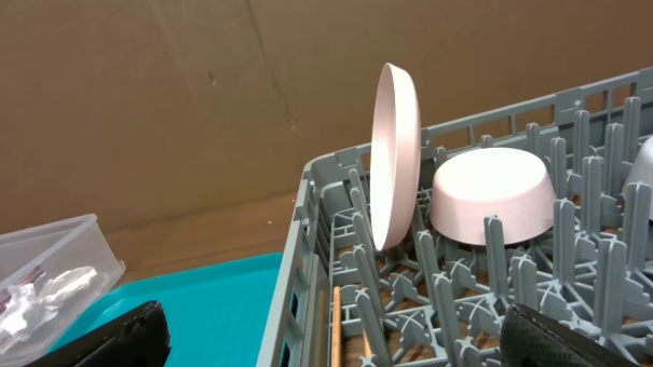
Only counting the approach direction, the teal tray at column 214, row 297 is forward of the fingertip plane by 0.265 m.
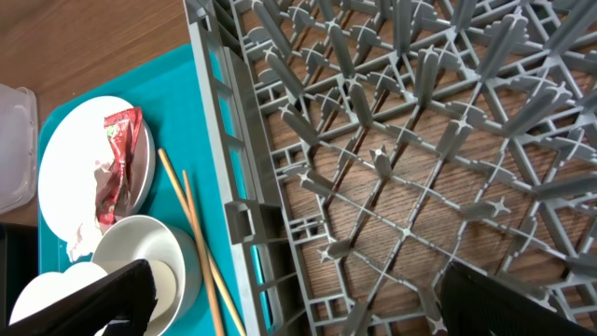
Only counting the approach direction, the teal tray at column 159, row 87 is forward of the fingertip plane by 0.321 m.
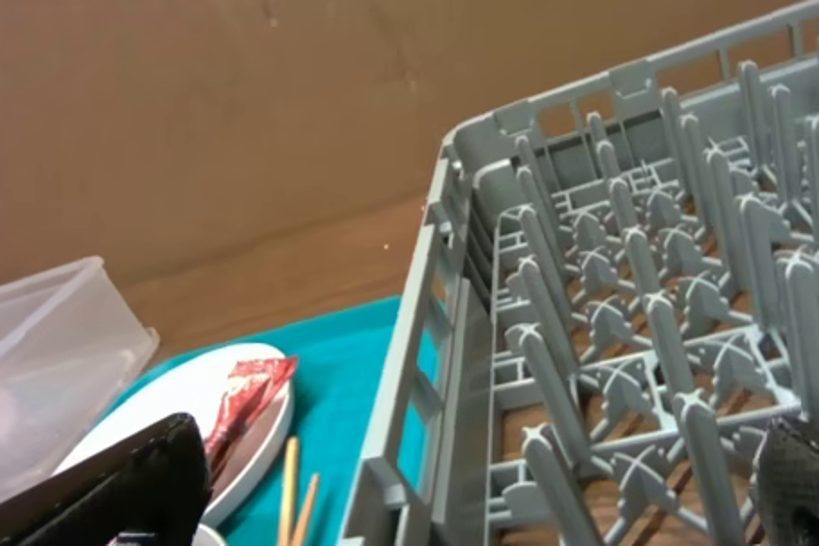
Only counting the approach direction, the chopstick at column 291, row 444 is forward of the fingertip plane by 0.200 m.
